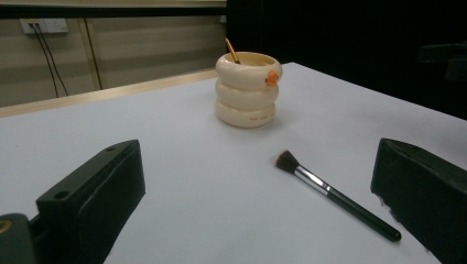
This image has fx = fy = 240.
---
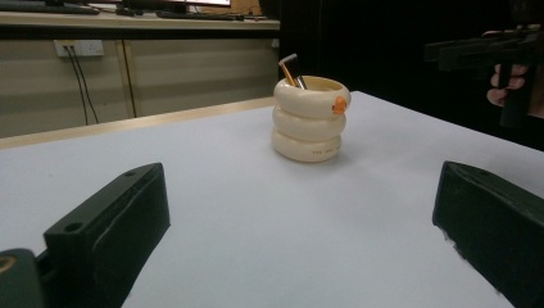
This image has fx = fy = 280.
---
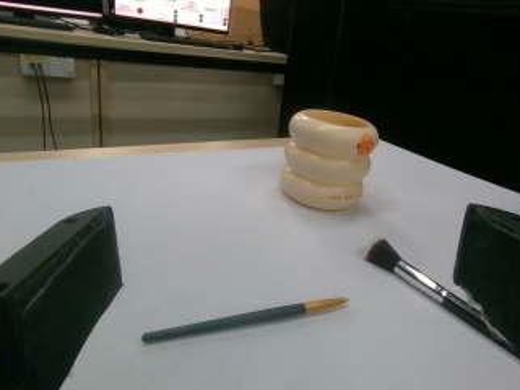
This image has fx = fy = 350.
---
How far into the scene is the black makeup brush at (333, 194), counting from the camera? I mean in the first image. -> 25.8 centimeters, roughly.
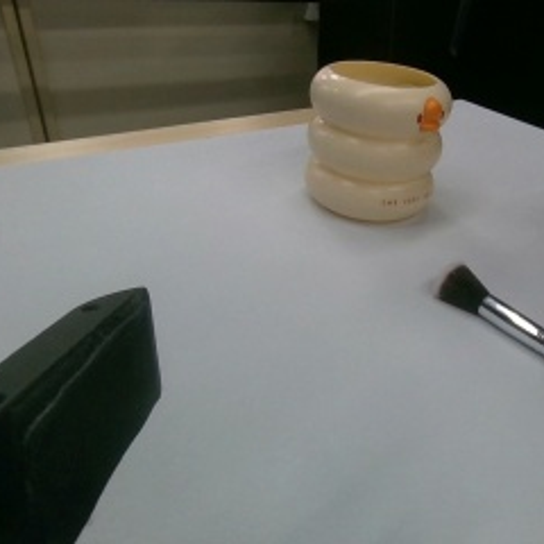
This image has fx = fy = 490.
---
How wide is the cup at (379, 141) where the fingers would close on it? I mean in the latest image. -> Probably around 9.4 centimeters.
